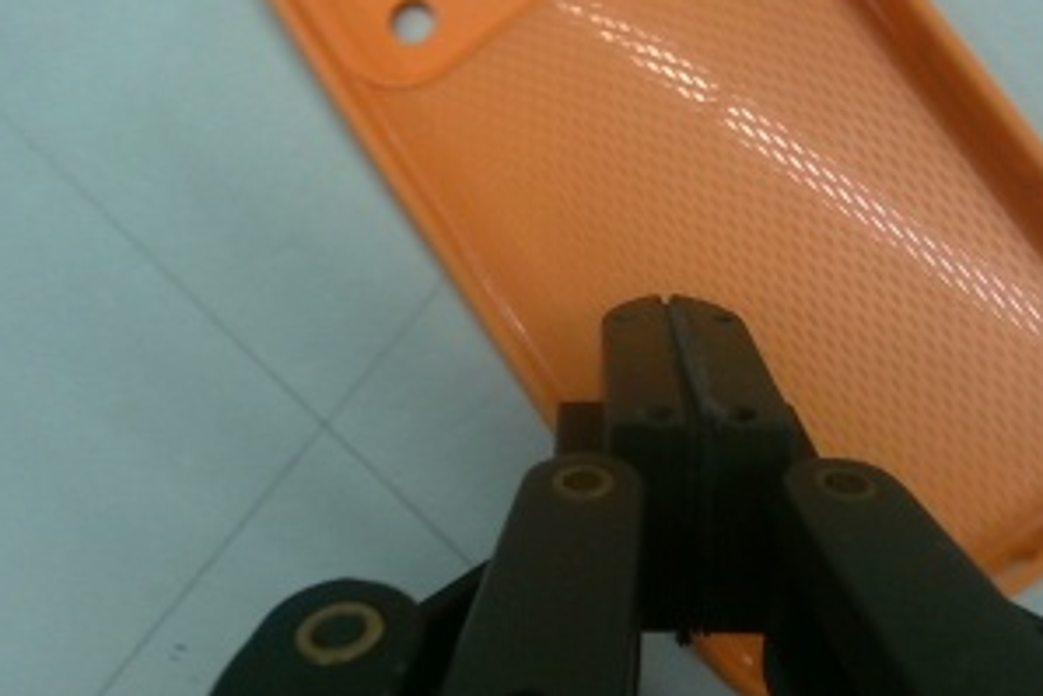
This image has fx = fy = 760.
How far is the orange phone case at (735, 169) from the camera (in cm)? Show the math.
True span ~ 8.2 cm
Endpoints: (502, 354), (936, 11)
Apparent span = sqrt((936 - 502)**2 + (354 - 11)**2) = 553 px
Distance = focal length * true span / apparent span = 760 * 8.2 / 553 = 11.3 cm
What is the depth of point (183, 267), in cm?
12.8
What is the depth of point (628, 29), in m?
0.12
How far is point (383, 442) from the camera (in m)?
0.12
